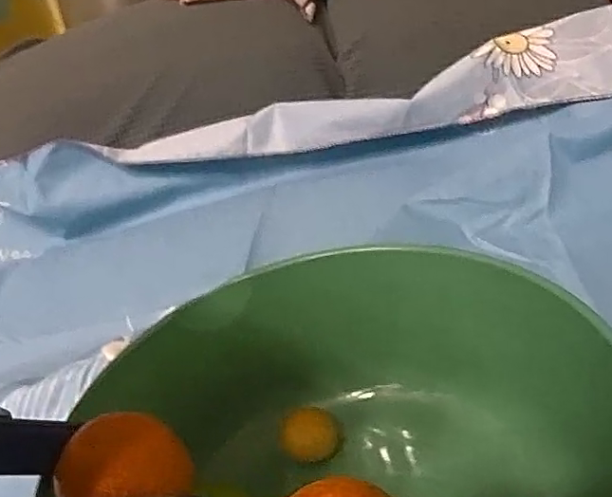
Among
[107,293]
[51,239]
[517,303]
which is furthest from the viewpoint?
[51,239]

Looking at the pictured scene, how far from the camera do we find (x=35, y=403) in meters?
0.307

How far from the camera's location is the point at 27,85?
0.576 meters

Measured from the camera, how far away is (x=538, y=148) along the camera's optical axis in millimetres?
399

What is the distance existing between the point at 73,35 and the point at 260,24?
9.22 inches

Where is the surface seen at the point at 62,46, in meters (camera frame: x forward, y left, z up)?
(0.604, 0.276, 0.243)

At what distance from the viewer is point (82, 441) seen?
0.533 feet

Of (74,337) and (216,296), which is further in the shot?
(74,337)

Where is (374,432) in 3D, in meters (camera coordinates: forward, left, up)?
(0.245, -0.030, -0.080)

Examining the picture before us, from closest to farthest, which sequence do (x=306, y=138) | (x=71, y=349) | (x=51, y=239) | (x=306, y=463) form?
1. (x=306, y=463)
2. (x=71, y=349)
3. (x=306, y=138)
4. (x=51, y=239)

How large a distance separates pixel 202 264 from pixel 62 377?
0.150 m

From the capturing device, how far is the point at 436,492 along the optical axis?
0.703ft

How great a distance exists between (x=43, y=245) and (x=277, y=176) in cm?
25.7

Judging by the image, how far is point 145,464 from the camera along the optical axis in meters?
0.156

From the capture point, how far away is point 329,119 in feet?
1.668

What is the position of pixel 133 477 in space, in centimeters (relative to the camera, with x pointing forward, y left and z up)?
(15.2, 5.1, -6.3)

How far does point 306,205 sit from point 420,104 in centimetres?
12.7

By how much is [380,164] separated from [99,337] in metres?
0.275

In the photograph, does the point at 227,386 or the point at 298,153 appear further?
the point at 298,153

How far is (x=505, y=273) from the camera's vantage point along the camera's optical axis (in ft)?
0.716

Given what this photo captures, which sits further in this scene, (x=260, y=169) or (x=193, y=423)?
(x=260, y=169)

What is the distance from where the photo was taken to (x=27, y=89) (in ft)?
1.881

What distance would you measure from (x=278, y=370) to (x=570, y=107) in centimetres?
34.2
